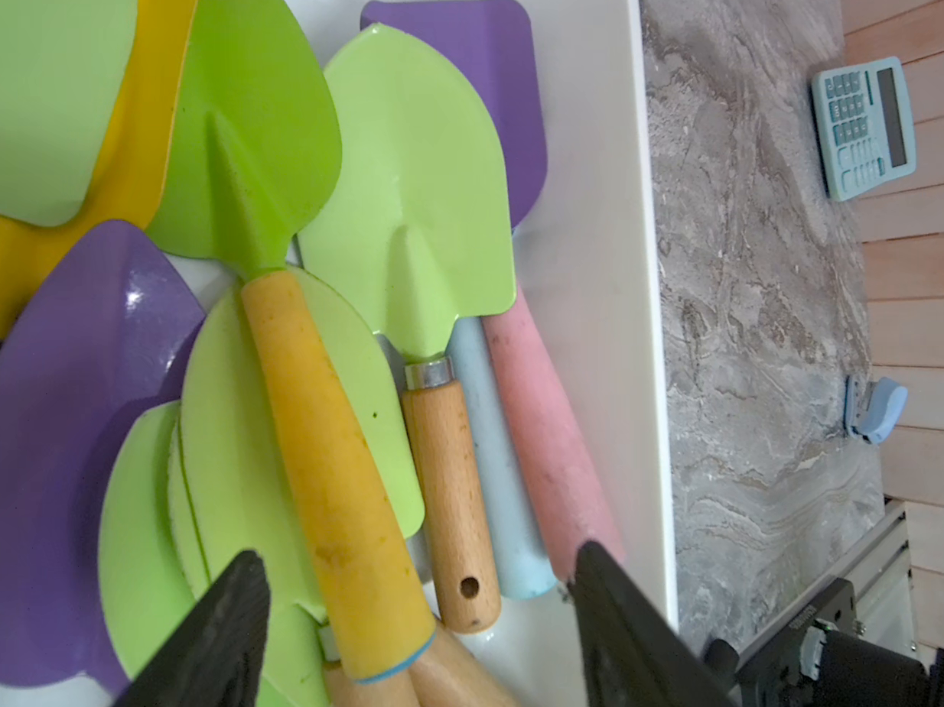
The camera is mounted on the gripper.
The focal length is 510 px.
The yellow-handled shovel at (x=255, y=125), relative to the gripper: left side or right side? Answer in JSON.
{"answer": "left"}

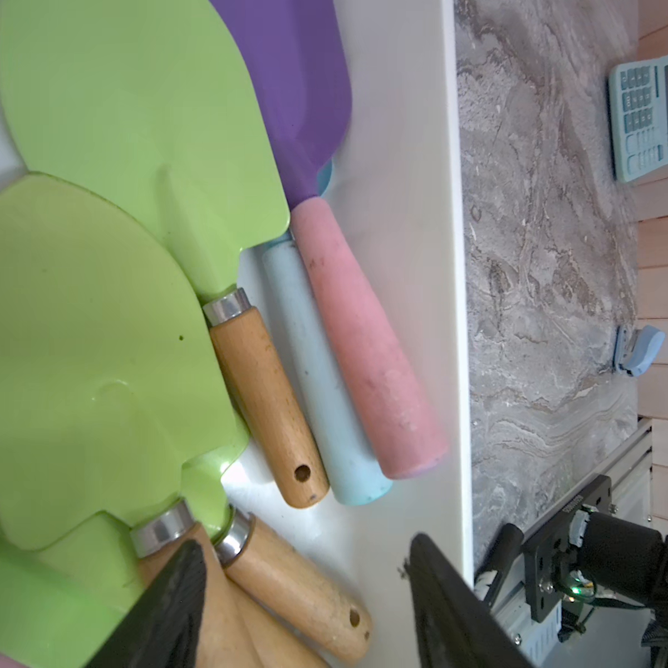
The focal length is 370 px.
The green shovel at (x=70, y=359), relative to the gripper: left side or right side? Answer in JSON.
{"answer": "left"}

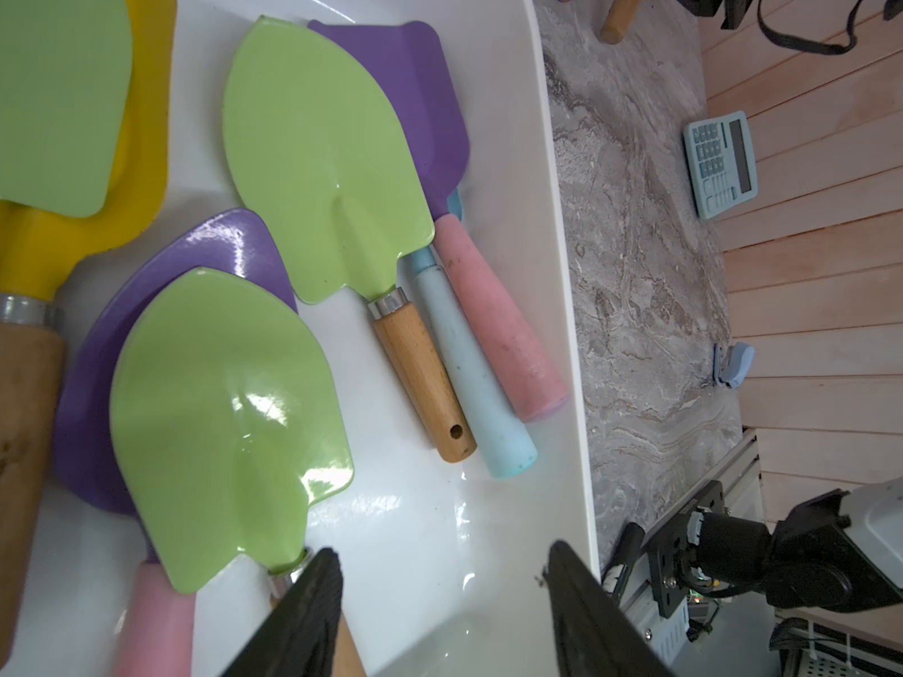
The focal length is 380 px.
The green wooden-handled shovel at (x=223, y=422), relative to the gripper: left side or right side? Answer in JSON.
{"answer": "left"}

